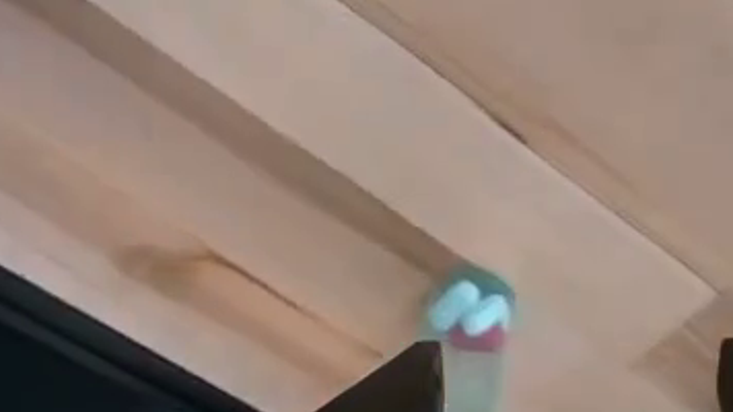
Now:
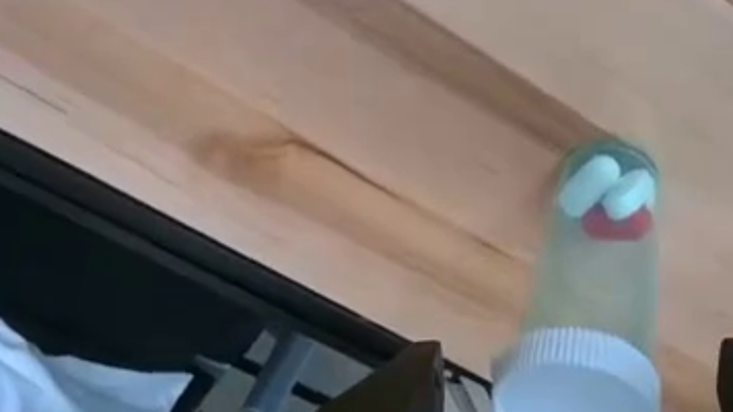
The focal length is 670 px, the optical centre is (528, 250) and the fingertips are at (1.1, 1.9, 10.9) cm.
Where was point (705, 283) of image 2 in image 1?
[554, 394]
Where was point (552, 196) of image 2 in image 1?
[425, 312]
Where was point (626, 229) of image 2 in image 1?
[483, 342]
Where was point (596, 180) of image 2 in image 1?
[460, 301]
